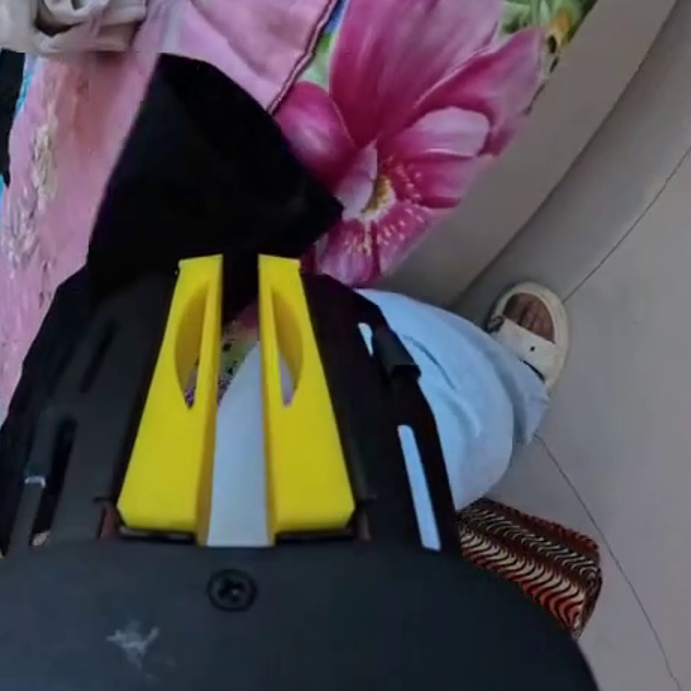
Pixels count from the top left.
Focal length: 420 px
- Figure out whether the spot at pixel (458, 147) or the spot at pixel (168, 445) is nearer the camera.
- Pretty sure it's the spot at pixel (168, 445).
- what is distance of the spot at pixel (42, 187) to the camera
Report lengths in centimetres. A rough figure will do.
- Estimated at 44 cm.
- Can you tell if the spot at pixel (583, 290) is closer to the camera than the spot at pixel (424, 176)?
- No
